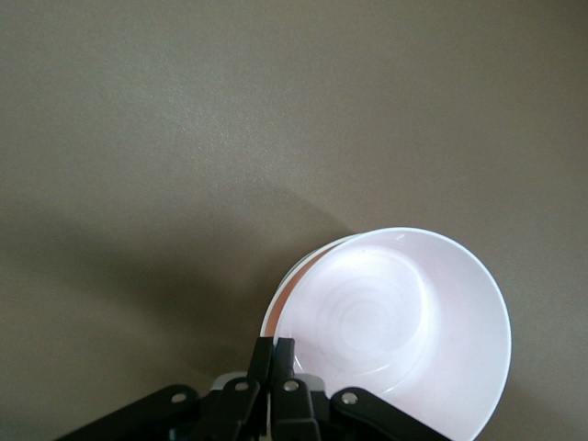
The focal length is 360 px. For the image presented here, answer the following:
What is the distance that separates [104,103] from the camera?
18.9 cm

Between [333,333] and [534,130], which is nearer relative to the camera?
[333,333]

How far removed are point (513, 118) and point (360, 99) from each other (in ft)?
0.368

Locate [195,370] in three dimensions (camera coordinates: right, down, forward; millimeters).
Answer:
(-60, 87, 211)

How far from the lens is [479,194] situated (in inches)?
9.52

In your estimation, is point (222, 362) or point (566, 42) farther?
point (566, 42)

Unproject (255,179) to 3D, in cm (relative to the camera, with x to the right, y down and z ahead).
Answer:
(-2.4, -2.6, 20.9)

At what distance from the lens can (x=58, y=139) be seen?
0.610 feet

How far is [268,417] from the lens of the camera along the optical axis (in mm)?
129

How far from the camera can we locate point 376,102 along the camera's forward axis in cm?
22.1

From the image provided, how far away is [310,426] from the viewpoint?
90mm

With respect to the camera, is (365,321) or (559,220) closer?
(365,321)

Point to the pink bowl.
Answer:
[404, 322]

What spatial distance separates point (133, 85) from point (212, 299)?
0.417 ft

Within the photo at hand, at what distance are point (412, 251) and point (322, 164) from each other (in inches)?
2.90

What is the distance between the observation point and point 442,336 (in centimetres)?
19.9

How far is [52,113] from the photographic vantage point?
184 millimetres
